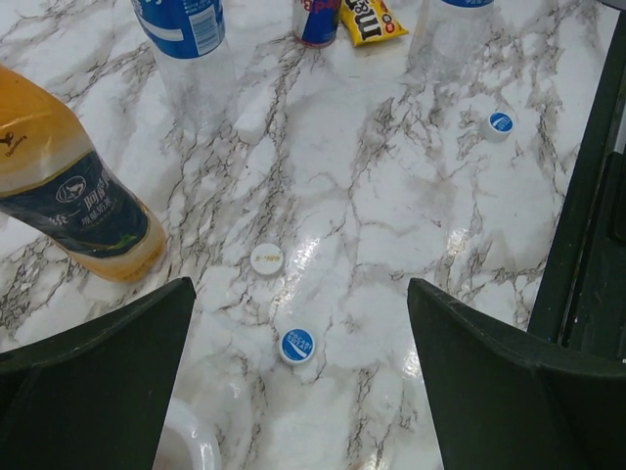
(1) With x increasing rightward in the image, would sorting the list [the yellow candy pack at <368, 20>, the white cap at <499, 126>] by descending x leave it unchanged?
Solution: no
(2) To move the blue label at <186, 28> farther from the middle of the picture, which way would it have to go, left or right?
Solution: left
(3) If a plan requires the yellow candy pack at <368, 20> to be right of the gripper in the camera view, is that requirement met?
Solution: yes
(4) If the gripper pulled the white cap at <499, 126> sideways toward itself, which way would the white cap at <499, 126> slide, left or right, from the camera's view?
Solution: left
